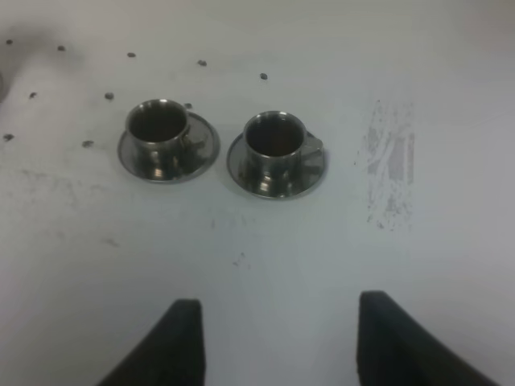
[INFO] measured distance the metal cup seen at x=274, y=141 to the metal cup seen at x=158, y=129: 112 mm
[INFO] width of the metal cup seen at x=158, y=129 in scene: 51 mm
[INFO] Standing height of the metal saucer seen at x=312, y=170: 15 mm
